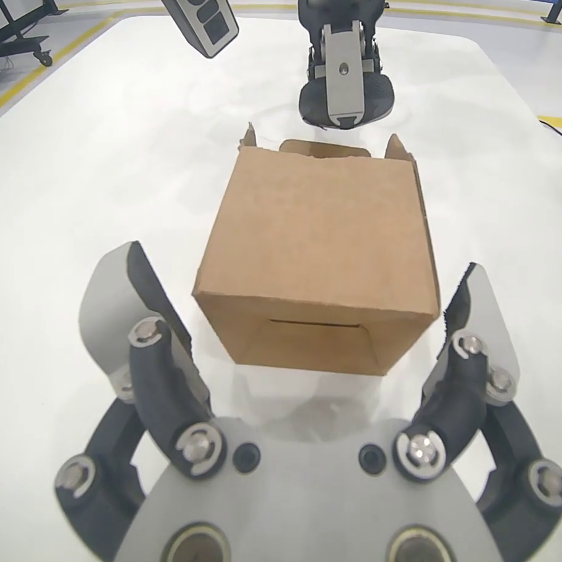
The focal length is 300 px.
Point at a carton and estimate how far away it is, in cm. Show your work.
Pixel: (318, 252)
Edge pixels: (207, 244), (434, 260)
Size in pixels = √((434 - 207)² + (260 - 244)²) = 228 px
True size ≈ 8.0 cm
Depth = focal length · true size / size in pixels = 300 · 8.0 / 228 = 10.5 cm
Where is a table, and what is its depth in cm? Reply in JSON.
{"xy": [89, 167], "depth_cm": 24.7}
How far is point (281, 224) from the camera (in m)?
0.11
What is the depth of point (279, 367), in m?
0.16
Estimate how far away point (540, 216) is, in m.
0.23
